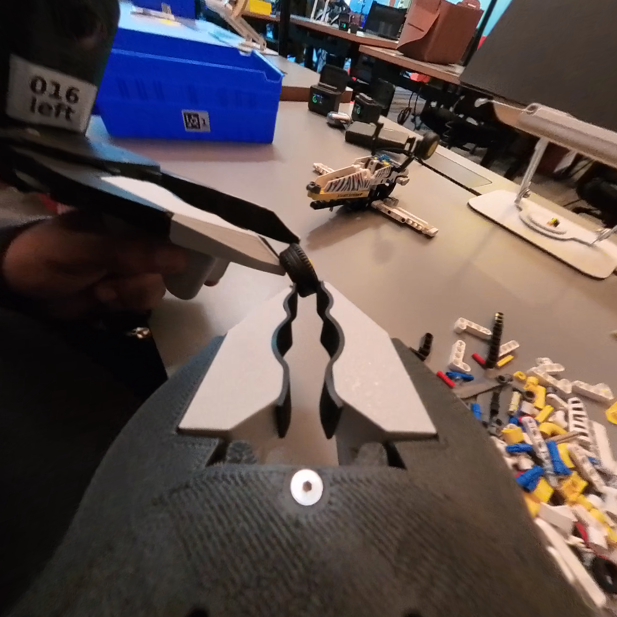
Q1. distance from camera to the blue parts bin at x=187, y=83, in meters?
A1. 0.384 m.

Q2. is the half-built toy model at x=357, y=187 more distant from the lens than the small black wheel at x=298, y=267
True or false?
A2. true

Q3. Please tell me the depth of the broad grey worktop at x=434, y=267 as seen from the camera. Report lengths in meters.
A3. 0.323 m, roughly.

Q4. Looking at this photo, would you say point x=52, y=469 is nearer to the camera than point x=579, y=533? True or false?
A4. true

